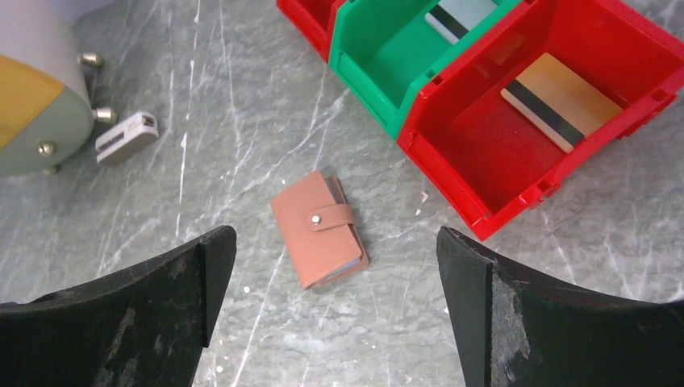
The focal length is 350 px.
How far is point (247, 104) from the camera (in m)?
0.45
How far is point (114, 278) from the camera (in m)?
0.09
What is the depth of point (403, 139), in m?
0.32
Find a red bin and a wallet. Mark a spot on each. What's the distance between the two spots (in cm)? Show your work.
Red bin: pixel (485, 155), depth ≈ 32.9 cm
Wallet: pixel (312, 210), depth ≈ 36.5 cm
Gap in the image plane ≈ 17.5 cm
Depth gap = 36.5 - 32.9 = 3.6 cm
Total distance = sqrt(gap in the image plane^2 + depth gap^2) = sqrt(17.5^2 + 3.6^2) = 17.9 cm
